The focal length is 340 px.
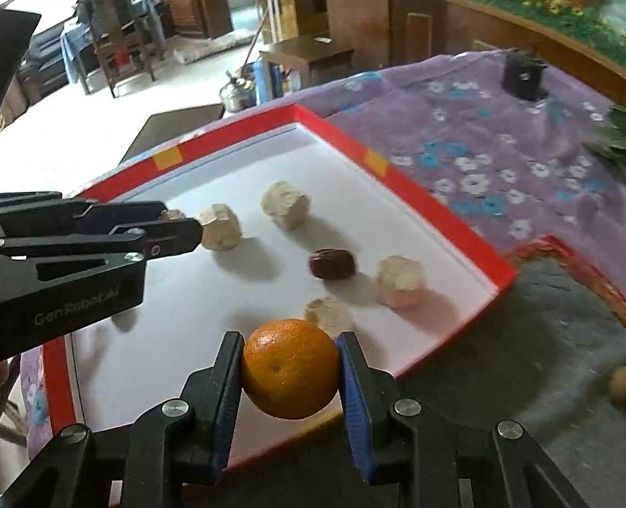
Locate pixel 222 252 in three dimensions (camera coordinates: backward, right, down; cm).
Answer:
(-22.7, -6.1, -0.1)

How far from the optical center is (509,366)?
0.550 ft

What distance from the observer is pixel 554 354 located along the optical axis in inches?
6.58

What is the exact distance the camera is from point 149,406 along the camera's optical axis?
0.522ft

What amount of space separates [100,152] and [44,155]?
0.672 m

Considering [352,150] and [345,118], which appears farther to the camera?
[345,118]

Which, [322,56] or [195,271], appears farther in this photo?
[322,56]

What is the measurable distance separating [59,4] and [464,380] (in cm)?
495.2

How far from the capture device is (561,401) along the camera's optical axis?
0.486 feet

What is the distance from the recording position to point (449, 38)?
1163 mm

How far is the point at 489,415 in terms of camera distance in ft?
0.498

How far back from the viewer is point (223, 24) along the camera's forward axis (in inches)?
117.08

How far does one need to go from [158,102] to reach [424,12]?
6.153 ft

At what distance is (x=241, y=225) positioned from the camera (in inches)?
9.53

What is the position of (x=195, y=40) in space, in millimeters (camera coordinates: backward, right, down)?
(-2991, -1202, -2278)

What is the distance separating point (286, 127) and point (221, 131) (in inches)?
2.60

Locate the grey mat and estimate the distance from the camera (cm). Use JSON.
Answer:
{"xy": [560, 417], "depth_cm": 14.3}

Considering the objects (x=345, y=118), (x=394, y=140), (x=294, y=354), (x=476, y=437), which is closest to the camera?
(x=476, y=437)
